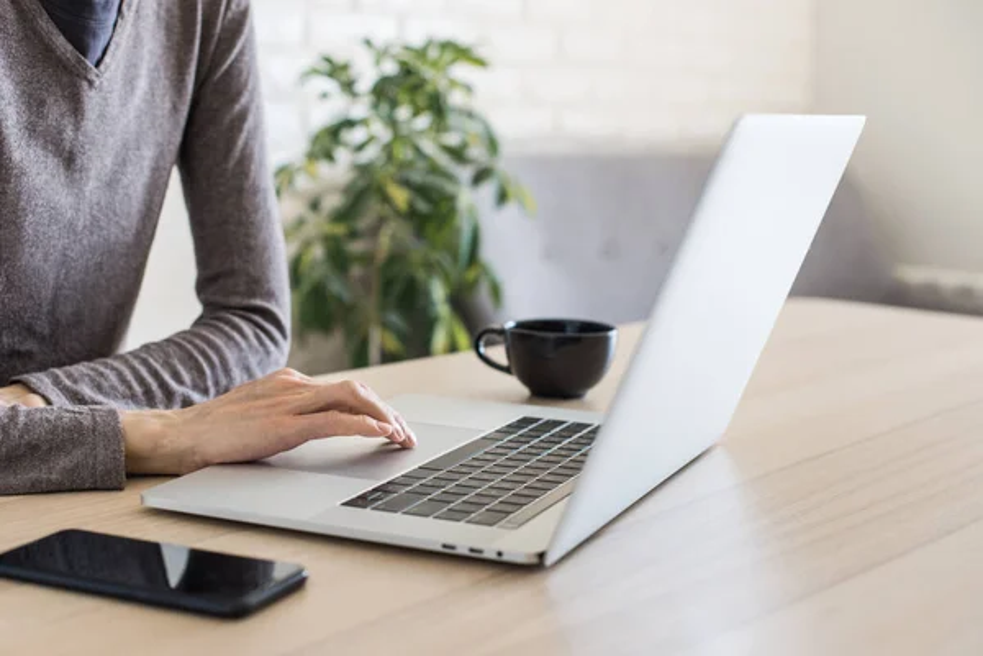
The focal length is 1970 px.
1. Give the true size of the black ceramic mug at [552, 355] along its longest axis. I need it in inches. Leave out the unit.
4.0
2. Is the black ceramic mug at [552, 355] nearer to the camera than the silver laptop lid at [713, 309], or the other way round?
silver laptop lid
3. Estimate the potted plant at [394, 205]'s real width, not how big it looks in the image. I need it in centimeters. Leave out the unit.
46.7
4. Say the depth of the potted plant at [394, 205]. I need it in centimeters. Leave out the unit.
291.0
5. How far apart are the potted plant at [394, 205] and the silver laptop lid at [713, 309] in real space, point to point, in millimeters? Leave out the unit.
1812
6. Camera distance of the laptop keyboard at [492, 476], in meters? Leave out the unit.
1.189
